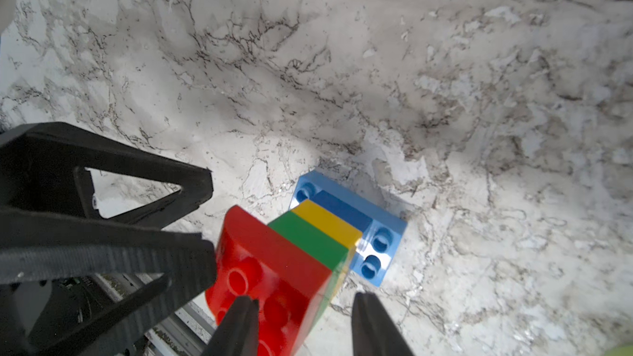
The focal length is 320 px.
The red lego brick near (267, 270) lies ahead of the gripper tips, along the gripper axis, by 0.014m.
